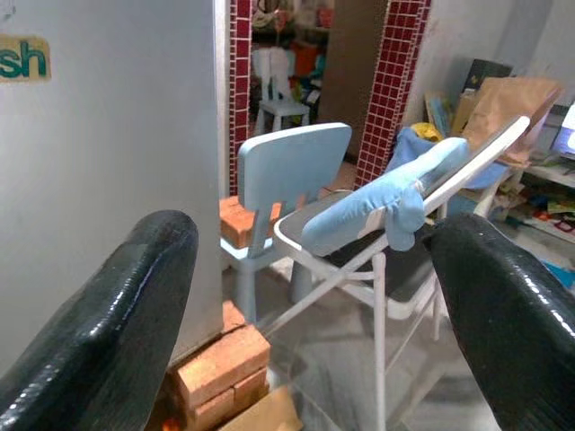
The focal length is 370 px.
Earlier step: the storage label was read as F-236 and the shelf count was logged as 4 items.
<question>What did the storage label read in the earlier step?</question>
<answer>The storage label read F-236.</answer>
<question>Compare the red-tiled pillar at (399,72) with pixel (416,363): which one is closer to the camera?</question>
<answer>pixel (416,363)</answer>
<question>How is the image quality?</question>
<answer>Fairly well lit, but soft and grainy.</answer>
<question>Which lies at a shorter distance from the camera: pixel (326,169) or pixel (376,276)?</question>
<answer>pixel (376,276)</answer>
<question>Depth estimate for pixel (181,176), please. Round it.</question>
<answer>around 57 centimetres</answer>
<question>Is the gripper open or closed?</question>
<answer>Open.</answer>
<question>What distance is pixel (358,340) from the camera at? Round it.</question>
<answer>around 105 centimetres</answer>
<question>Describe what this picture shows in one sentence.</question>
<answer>Two dark gripper fingers frame a cluttered indoor space with a light blue plastic chair, a metal-framed folding chair with a blue cloth bundle on it, orange bricks and a doorway edged in red tiles.</answer>
